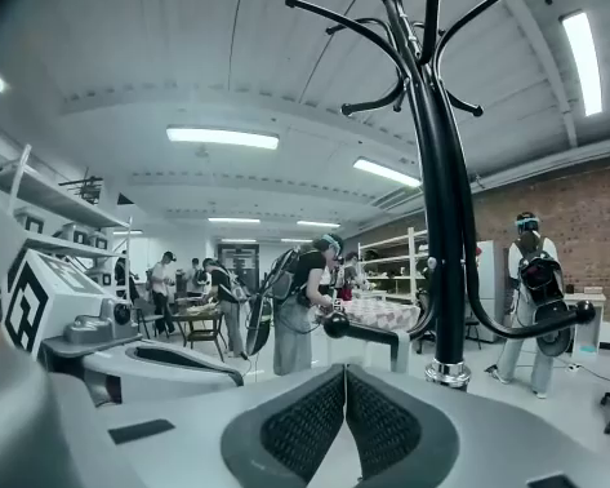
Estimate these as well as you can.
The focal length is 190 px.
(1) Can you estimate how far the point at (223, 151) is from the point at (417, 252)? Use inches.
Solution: roughly 151.3 in
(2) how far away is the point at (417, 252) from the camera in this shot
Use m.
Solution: Maybe 3.459 m.
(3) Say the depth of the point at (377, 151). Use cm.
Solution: The depth is 242.5 cm.
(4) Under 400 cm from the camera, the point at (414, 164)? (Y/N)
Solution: Y
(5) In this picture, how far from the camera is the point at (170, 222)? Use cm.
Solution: It's 505.0 cm away.
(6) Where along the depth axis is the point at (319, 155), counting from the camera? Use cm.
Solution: About 290.6 cm.
